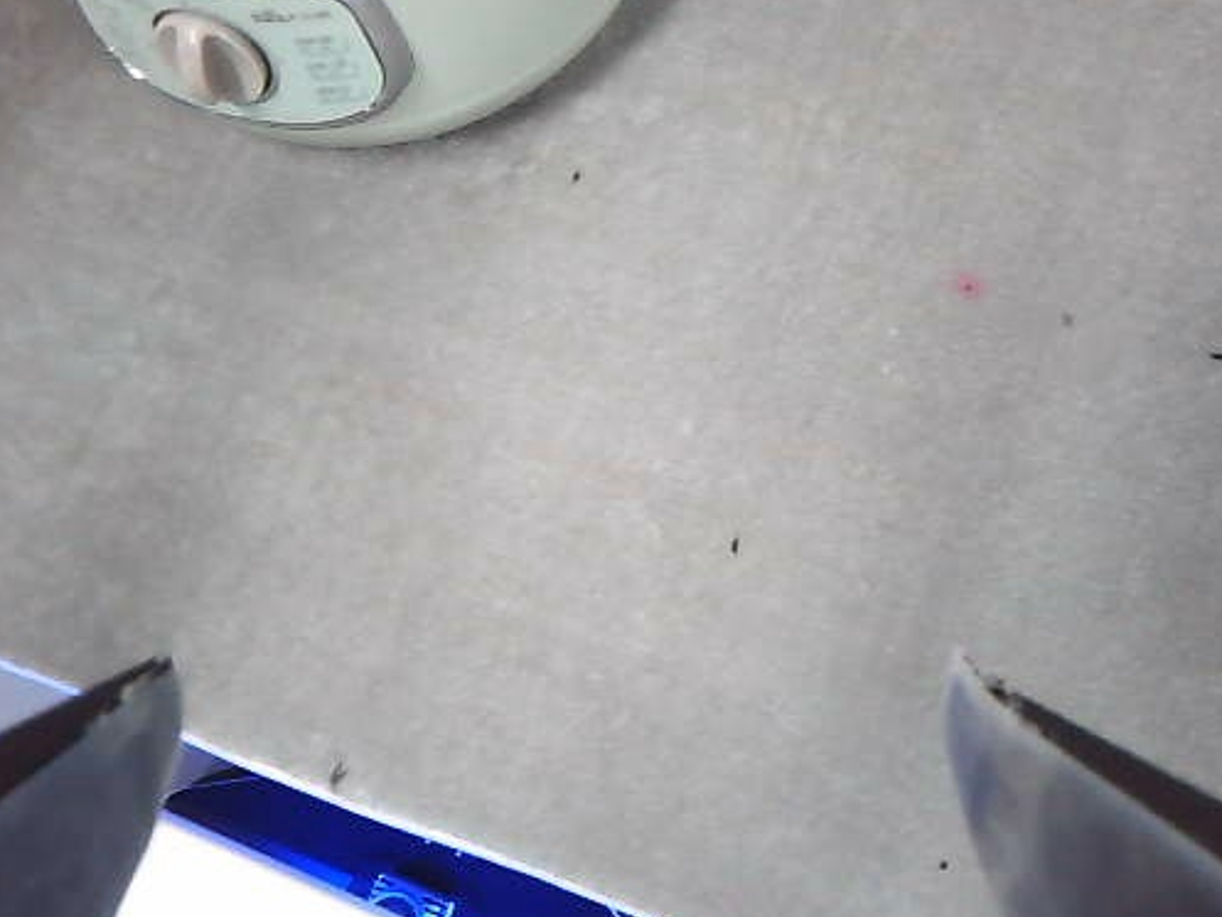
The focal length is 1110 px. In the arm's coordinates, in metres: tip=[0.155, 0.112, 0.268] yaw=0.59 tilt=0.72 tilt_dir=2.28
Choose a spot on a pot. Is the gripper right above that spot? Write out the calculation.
Pot: at (347, 15)
Where the gripper would land: (655, 806)
Error right in the image ≈ -0.094 m
Error up in the image ≈ 0.240 m
Image right, in the arm's axes = (cos(yaw), sin(yaw)) = (cos(0.59), sin(0.59)) = (0.831, 0.556)
Image up, in the arm's axes = (-sin(yaw), cos(yaw)) = (-0.556, 0.831)
Move = error right × image right + error up × image up = -0.094 × (0.831, 0.556) + 0.240 × (-0.556, 0.831) = (-0.212, 0.147) m
New position = tip + move = (0.155, 0.112) + (-0.212, 0.147) = (-0.057, 0.259) m
Distance to move = √((-0.212)² + 0.147²) = 0.258 m
Lined up (within 0.02 m)? 0.258 ≥ 0.02, so no
